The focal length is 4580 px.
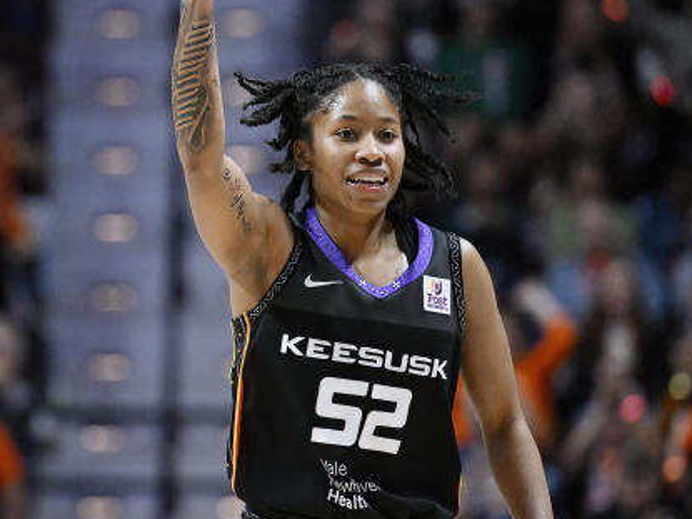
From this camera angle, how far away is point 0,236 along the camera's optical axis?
2462 centimetres

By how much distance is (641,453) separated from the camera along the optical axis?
21.3m

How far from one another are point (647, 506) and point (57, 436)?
4721 mm

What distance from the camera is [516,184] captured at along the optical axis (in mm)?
25368

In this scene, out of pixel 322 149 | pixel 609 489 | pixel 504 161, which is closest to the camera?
pixel 322 149

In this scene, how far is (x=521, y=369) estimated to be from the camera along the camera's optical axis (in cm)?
2312

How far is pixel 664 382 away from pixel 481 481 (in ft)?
3.58

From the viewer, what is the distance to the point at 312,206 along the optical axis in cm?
944

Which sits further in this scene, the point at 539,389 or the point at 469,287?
the point at 539,389

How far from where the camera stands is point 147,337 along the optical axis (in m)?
25.5

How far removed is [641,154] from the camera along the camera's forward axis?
25372mm

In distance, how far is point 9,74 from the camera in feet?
88.8

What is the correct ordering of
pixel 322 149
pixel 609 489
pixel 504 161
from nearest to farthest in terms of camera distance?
1. pixel 322 149
2. pixel 609 489
3. pixel 504 161

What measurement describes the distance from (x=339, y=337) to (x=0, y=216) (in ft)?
54.4

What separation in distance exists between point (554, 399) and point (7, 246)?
339 centimetres

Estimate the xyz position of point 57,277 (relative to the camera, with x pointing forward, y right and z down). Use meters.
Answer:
(26.12, -1.64, 0.10)

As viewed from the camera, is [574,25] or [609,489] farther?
[574,25]

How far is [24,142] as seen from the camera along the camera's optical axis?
26.5 meters

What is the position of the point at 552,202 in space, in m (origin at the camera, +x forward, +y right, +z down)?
(24.73, 1.12, -0.31)

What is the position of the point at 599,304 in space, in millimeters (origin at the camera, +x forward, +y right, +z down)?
(23208, 1283, 228)

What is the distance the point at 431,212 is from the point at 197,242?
2.44 m

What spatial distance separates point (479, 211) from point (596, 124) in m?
1.27
